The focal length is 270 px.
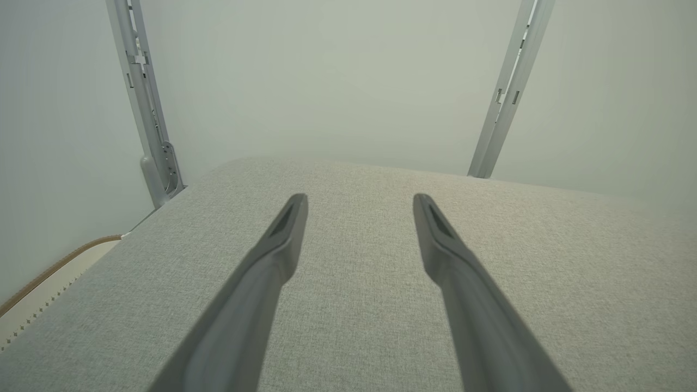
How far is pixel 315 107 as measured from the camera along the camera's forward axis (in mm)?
767

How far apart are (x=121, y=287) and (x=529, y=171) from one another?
961 millimetres

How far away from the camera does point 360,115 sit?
0.764m

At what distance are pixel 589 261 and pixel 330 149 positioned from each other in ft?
2.144

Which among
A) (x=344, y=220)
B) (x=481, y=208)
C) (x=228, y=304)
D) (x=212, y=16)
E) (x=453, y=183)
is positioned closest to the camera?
(x=228, y=304)

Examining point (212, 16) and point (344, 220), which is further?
point (212, 16)

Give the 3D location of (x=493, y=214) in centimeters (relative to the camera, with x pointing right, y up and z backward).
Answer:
(21.0, -4.0, -38.2)

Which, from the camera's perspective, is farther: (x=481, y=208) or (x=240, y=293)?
(x=481, y=208)

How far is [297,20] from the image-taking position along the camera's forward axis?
2.167ft

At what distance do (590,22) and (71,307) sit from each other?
104.4 centimetres

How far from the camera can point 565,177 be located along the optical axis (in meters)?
0.794

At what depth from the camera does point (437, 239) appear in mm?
82

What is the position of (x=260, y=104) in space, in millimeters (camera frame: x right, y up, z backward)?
(-257, 244, -774)

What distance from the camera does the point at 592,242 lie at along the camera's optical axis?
0.342 m

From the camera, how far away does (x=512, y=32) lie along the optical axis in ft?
2.071

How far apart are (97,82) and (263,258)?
0.755 meters

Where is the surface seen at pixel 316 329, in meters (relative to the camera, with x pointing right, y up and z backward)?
(-0.027, -0.121, -0.223)

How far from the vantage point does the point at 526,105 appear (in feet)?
2.334

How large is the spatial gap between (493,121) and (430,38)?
0.286 metres

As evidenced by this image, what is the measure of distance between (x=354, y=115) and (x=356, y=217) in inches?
18.94

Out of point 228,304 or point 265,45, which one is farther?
point 265,45

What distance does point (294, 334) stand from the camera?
0.719ft

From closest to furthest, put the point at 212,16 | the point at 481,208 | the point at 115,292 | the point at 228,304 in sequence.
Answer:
the point at 228,304 → the point at 115,292 → the point at 481,208 → the point at 212,16
